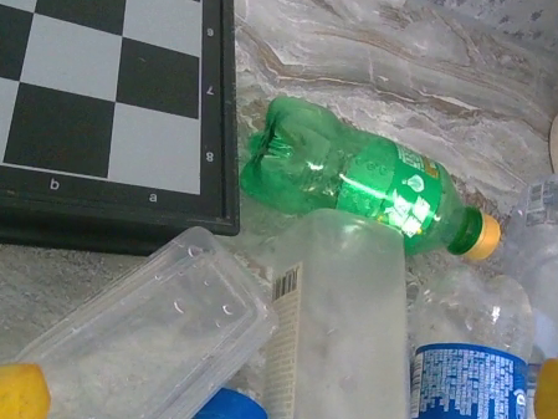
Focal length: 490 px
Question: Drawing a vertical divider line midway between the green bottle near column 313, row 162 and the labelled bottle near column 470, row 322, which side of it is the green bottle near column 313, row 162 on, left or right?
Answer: Left.

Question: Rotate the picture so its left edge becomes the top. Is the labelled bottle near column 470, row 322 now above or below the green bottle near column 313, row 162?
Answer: Below.

